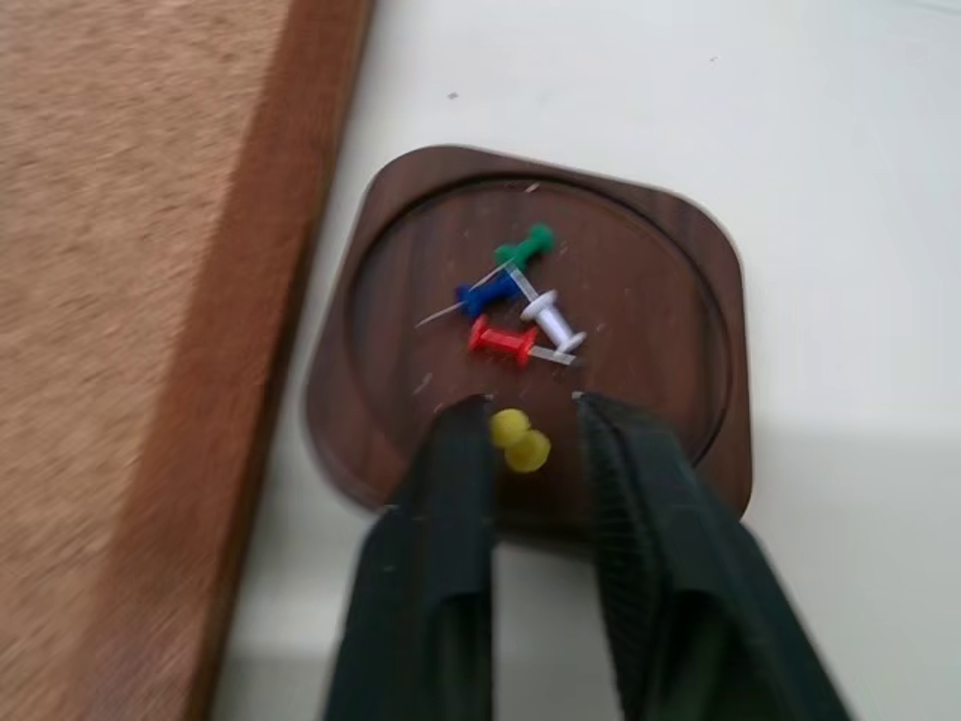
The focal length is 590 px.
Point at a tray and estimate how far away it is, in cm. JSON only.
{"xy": [682, 302], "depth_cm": 13.0}
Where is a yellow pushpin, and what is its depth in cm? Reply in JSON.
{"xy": [521, 445], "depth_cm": 10.3}
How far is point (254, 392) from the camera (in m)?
0.10
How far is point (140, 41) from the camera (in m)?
0.14
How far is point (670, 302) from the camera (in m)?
0.13
